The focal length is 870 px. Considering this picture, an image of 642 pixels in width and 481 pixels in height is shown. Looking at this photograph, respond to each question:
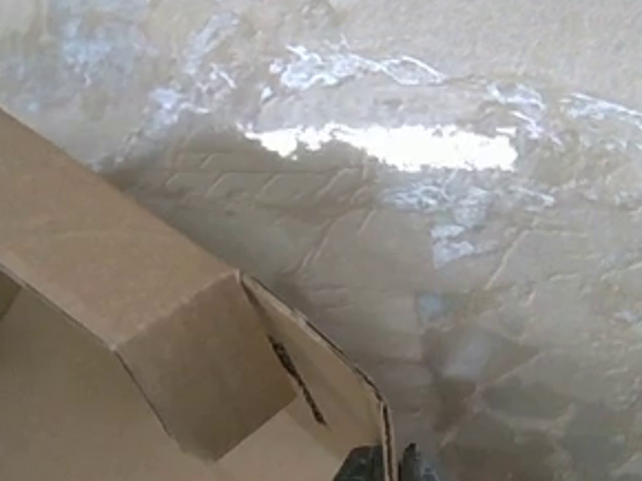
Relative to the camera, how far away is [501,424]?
203mm

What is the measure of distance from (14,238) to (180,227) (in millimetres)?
102

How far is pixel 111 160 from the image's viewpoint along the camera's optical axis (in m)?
0.265

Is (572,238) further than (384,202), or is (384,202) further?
(384,202)

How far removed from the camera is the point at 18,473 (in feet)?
0.875

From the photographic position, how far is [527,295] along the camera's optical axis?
20.2cm

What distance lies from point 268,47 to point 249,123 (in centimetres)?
2.0

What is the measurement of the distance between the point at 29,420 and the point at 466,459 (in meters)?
0.138

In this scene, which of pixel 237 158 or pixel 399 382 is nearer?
pixel 399 382

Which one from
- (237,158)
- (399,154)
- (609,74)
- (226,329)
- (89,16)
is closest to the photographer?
(226,329)

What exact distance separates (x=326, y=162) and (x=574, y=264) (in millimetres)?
70

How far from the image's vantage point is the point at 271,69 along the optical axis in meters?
0.241

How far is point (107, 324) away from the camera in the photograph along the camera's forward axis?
13.6 centimetres

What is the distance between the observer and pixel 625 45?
7.70 inches

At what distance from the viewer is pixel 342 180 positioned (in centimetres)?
22.8

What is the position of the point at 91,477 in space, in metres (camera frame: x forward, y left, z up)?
(0.251, 0.066, -0.068)

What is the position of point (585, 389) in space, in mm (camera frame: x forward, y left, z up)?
(194, -61, -34)

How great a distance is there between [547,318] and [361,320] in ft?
0.159

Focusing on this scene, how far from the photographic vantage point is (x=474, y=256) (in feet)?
0.687

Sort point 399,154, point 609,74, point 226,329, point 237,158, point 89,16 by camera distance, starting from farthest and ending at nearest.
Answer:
point 89,16, point 237,158, point 399,154, point 609,74, point 226,329

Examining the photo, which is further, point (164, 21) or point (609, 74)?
point (164, 21)

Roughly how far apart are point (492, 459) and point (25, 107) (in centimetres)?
17.9

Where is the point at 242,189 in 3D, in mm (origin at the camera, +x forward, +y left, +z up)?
(243, 21, 13)
